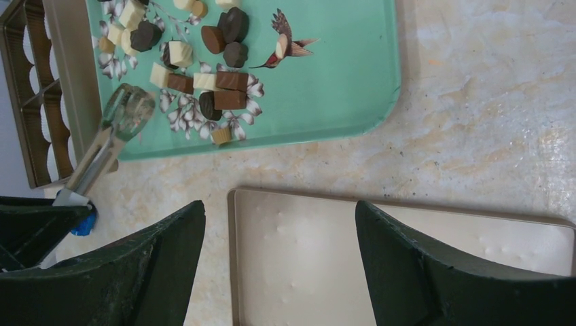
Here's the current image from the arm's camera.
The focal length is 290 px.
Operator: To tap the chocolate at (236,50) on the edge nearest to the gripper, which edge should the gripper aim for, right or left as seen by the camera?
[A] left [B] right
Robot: [B] right
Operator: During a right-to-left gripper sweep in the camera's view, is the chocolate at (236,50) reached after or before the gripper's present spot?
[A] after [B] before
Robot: [A] after
